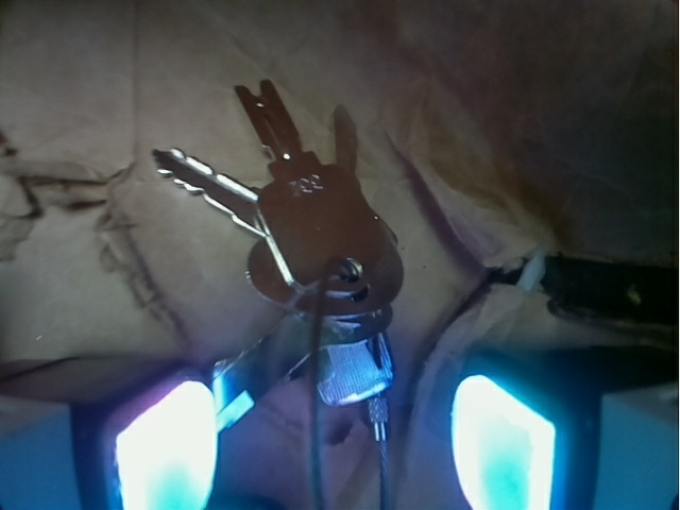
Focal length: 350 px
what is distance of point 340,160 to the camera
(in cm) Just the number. 8.5
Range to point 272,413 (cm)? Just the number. 7.2
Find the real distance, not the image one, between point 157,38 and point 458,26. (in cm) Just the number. 6.4
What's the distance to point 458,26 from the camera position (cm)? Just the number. 6.6
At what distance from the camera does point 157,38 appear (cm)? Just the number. 7.3
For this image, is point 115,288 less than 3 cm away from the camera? no
